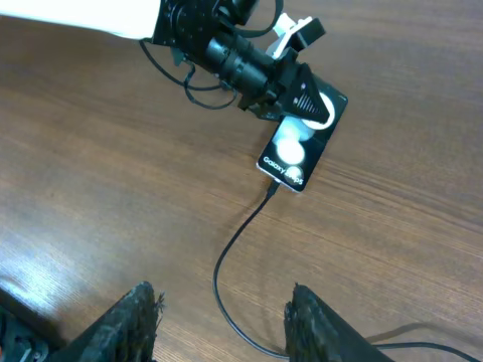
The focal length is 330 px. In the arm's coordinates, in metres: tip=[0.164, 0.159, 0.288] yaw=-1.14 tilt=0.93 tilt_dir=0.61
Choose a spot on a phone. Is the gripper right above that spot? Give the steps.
Phone: at (295, 147)
Going straight down, the gripper lands at: (288, 336)
Offset right in the image ≈ 0.028 m
Offset up in the image ≈ 0.229 m
Image right, in the arm's axes = (cos(yaw), sin(yaw)) = (cos(-1.14), sin(-1.14)) = (0.418, -0.909)
Image up, in the arm's axes = (-sin(yaw), cos(yaw)) = (0.909, 0.418)
Move = offset right · image right + offset up · image up = 0.028 · (0.418, -0.909) + 0.229 · (0.909, 0.418) = (0.220, 0.070) m
New position = tip + move = (0.164, 0.159) + (0.220, 0.070) = (0.384, 0.229) m
Distance to move = √(0.220² + 0.070²) = 0.231 m
Lined up (within 0.02 m)? 0.231 ≥ 0.02, so no
